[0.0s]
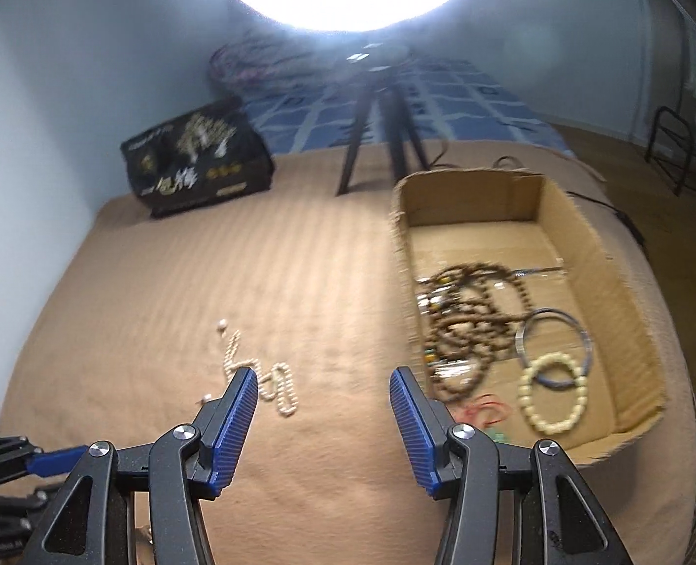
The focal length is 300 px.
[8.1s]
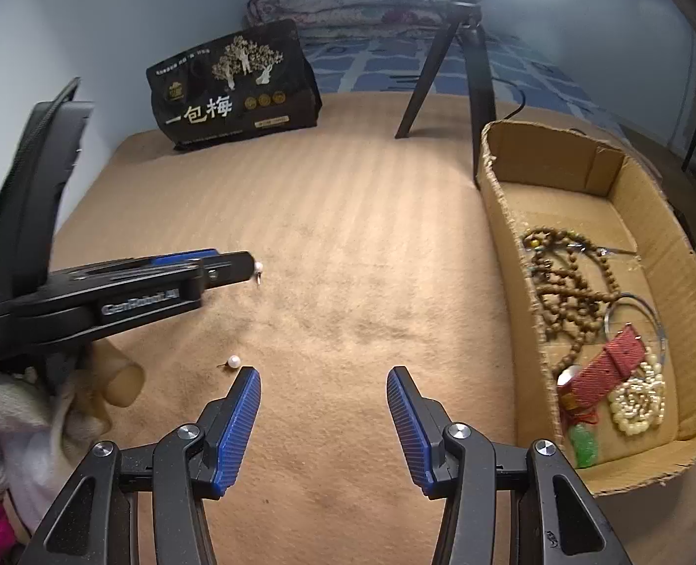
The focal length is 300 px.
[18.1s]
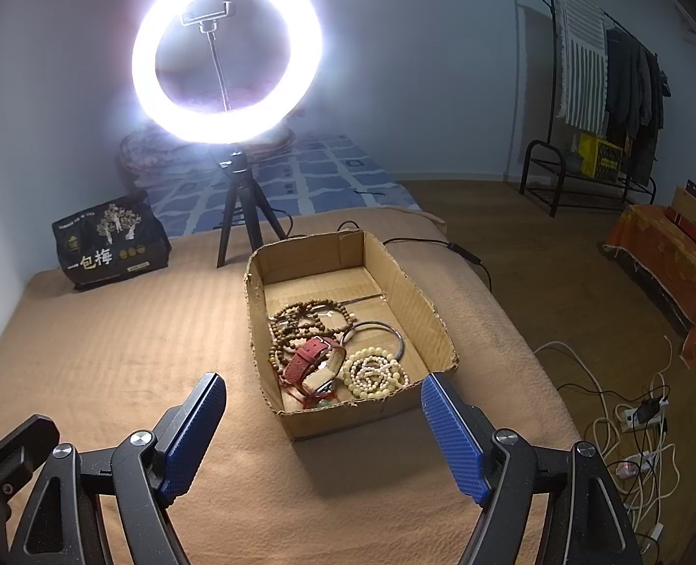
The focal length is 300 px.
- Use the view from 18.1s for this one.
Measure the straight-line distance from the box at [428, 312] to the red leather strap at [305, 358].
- The distance is about 5 inches.
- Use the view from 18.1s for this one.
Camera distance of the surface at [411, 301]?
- 13 inches.
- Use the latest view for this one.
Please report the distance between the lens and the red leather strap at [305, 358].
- That's 10 inches.
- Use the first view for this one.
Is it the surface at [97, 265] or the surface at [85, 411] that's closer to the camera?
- The surface at [85, 411] is the nearer one.
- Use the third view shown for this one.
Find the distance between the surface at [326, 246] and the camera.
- About 17 inches from the camera.
